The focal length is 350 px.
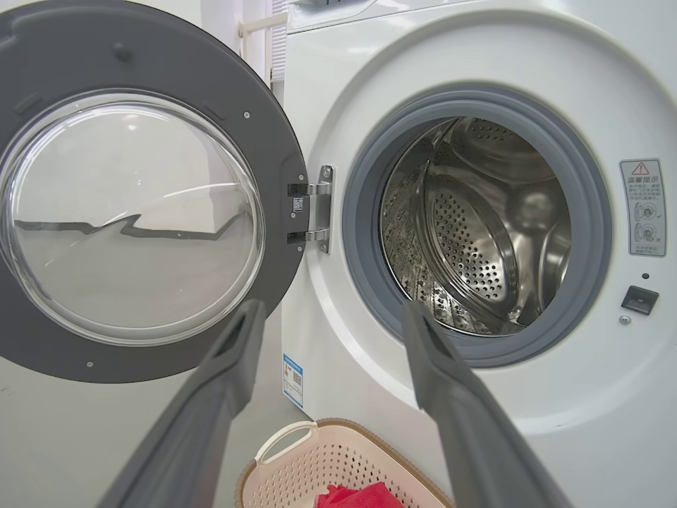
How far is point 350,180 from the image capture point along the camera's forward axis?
1.624 ft

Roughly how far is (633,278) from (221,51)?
46.9cm

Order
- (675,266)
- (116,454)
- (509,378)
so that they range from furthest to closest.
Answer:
(116,454)
(509,378)
(675,266)

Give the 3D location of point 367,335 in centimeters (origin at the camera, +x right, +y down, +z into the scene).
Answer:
(4.3, 12.8, 54.9)

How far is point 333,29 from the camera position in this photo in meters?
0.430

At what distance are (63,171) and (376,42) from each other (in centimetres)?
36.4

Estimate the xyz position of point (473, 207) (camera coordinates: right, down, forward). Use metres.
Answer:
(0.271, -0.095, 0.713)

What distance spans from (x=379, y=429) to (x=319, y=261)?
28.2cm

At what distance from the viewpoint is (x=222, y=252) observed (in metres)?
0.443

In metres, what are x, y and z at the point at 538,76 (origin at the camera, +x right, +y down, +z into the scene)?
(0.179, -0.159, 0.313)

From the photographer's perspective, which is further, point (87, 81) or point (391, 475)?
point (391, 475)

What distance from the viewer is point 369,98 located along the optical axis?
0.441 metres

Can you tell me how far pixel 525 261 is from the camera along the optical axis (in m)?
0.702

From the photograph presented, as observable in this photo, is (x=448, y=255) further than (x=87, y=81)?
Yes

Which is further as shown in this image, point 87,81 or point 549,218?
point 549,218

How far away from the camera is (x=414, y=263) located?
723 mm

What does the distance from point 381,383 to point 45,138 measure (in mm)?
508

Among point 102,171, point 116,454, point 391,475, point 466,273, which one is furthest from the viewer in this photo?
point 466,273

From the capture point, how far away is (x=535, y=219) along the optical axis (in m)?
0.660

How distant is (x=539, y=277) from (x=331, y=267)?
41.4 centimetres

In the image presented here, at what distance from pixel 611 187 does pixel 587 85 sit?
0.088 metres

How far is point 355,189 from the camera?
496 mm

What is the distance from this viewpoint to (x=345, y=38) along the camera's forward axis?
421mm
